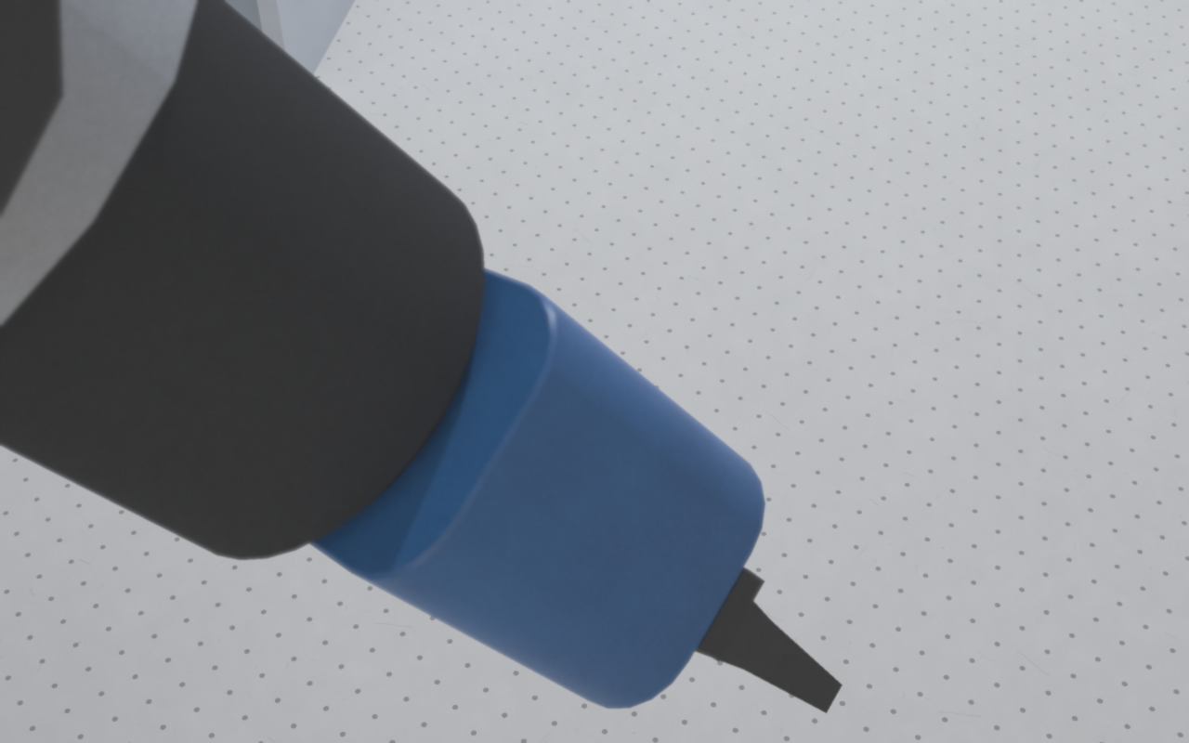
Give me the range from the camera to the spot at pixel column 631, row 334. (Unit: inches)
=> 28.9 inches
Compared to the spot at pixel column 40, row 235, how much farther from the lens is the spot at pixel column 489, row 322, in inches?
=> 2.3 inches
Between the spot at pixel column 133, row 465 and the spot at pixel column 990, row 515, which is at greater depth?
=> The spot at pixel column 990, row 515
Report the depth value at the spot at pixel column 873, row 443. (Unit: inches)
=> 26.9 inches
Report the depth value at the spot at pixel column 791, row 146. (Unit: inches)
=> 33.1 inches
